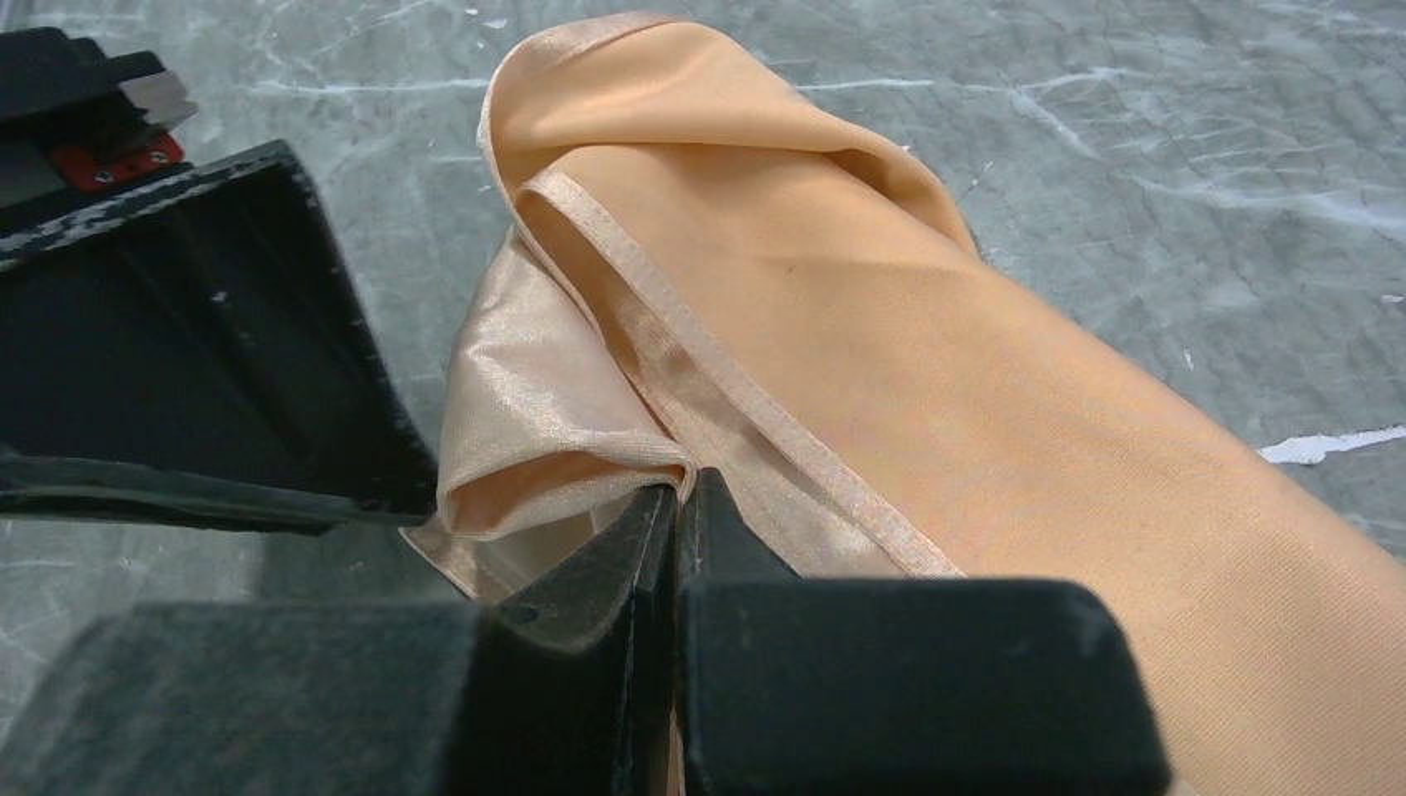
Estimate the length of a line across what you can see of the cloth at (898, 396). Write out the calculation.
Real span ~ 18.3 cm
Opposite edges: (483, 281), (1338, 518)
Span in the image = sqrt((1338 - 483)**2 + (518 - 281)**2) = 887 px
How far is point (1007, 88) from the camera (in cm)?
19.5
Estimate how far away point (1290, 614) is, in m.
0.133
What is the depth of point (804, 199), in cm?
17.6
